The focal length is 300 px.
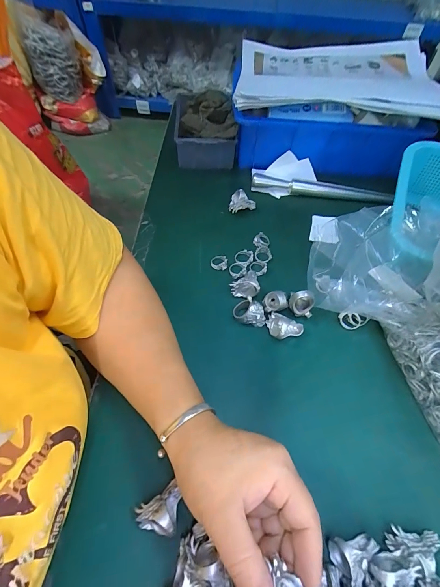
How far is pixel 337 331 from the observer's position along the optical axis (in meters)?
0.338

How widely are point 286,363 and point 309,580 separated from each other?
174mm

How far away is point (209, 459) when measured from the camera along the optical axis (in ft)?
0.636

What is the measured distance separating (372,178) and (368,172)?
0.013 m

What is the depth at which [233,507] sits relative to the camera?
0.180 m

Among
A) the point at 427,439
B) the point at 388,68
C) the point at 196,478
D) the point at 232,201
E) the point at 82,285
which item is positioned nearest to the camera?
the point at 196,478

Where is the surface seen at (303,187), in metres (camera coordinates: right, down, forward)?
(0.127, -0.160, 0.449)

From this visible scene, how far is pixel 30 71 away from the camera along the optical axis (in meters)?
2.064

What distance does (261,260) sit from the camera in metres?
0.385

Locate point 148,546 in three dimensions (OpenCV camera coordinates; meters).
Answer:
(-0.055, 0.194, 0.227)

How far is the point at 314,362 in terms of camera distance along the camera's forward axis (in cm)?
32.1

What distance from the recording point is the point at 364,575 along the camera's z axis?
0.218 m

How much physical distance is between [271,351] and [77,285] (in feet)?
0.676

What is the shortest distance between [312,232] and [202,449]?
12.54 inches

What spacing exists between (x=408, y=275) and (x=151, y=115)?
8.411 ft

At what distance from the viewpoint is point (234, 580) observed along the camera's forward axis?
16.4 cm

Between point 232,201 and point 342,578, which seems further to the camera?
point 232,201

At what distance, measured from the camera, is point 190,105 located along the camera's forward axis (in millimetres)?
508

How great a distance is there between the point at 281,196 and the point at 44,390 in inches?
15.74

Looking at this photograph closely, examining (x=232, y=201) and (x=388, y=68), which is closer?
(x=232, y=201)

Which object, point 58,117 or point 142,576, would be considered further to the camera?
point 58,117

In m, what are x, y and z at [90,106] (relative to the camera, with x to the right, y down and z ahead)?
(-0.981, -1.419, 2.254)

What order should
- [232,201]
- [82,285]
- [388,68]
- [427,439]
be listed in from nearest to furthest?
[82,285] < [427,439] < [232,201] < [388,68]
